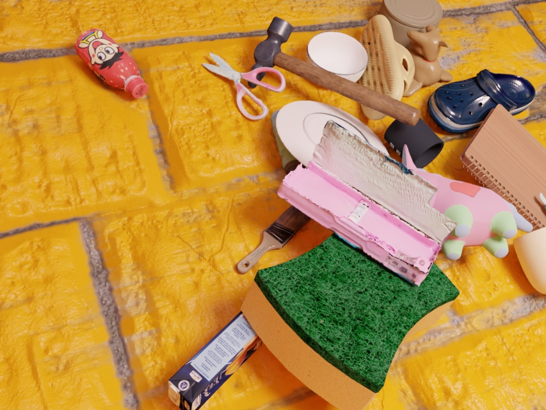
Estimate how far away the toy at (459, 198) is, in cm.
88.8
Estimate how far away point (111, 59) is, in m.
0.935
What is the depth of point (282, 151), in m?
0.945
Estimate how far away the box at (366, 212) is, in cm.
78.5
